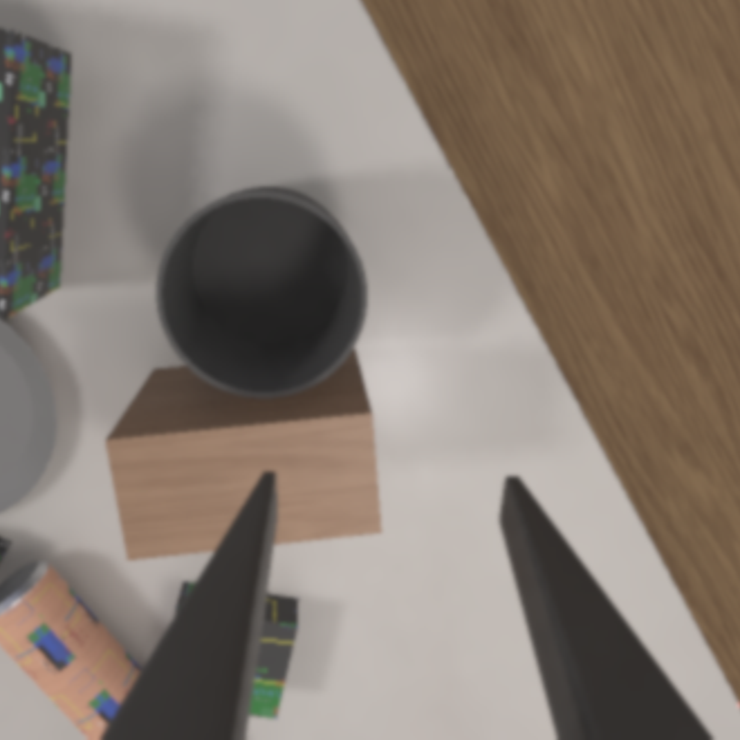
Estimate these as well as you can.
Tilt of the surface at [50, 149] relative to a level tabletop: 90 deg
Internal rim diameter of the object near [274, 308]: 10 centimetres
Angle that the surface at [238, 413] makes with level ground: 90 deg
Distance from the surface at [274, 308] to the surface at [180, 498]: 14 centimetres
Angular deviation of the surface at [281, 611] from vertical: 1 deg
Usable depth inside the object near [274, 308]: 9 centimetres
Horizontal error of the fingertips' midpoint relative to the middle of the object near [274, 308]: 4 centimetres
